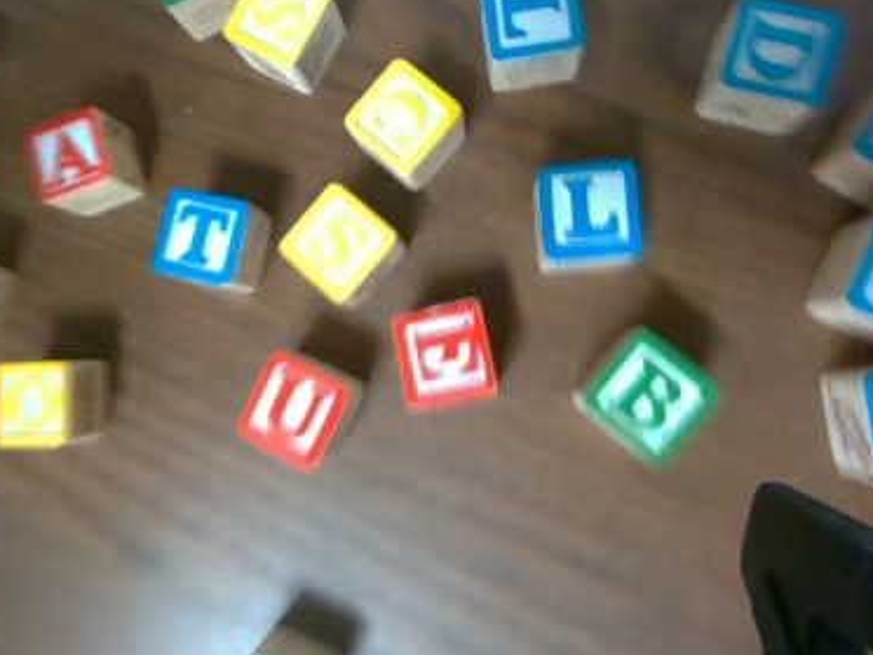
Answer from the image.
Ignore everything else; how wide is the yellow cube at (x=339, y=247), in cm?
About 3.3 cm.

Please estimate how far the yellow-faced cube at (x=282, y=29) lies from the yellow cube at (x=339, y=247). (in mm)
About 80 mm.

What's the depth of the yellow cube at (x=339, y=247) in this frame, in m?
About 0.255 m.

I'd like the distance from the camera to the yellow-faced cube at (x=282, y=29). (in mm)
About 266 mm.

